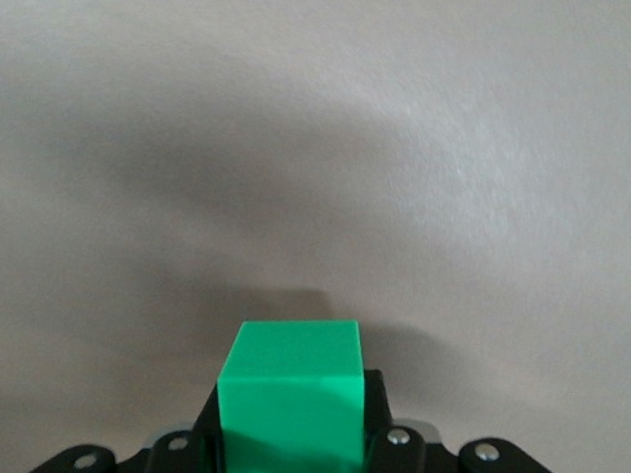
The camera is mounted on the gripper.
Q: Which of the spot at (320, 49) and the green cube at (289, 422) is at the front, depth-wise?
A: green cube at (289, 422)
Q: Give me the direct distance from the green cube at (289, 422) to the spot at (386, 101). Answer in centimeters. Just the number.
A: 10.2
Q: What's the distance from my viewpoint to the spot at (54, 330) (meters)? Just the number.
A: 0.180
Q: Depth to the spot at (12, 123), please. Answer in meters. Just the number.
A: 0.167
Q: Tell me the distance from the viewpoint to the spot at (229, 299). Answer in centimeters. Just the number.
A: 17.7
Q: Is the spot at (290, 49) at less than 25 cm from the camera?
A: yes
